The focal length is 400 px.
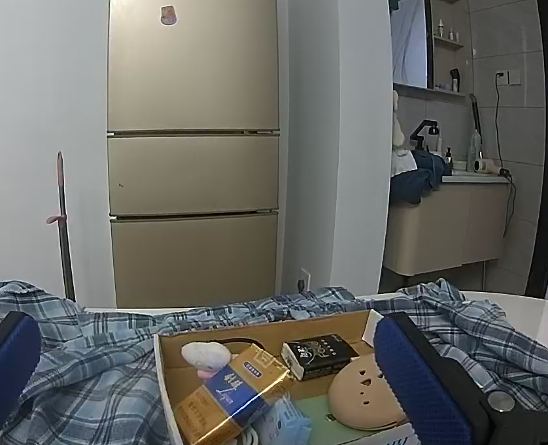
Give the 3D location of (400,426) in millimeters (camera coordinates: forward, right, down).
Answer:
(247, 93, 142)

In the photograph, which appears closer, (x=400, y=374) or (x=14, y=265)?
(x=400, y=374)

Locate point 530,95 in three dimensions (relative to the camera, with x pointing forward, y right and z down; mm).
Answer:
(1780, 1418, -640)

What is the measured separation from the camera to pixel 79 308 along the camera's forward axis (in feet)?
1.49

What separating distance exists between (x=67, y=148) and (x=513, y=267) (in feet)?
7.65

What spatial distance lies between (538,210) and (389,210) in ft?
3.15

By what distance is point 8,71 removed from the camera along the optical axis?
4.262 ft

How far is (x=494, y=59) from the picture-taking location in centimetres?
196.3

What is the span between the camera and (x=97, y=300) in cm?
163.2

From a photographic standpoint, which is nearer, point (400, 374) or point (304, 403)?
point (400, 374)

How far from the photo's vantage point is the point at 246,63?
1.16 meters

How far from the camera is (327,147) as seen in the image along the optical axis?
150.2 cm

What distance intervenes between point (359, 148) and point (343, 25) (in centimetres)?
45.8

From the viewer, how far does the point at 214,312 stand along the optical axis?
50.0cm

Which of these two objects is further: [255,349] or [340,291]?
[340,291]

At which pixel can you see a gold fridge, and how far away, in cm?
(193, 97), 112.3 cm

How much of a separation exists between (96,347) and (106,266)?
4.393 ft

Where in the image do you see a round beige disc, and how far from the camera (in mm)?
(363, 401), 295 mm

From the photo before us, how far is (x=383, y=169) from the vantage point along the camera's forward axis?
4.913ft
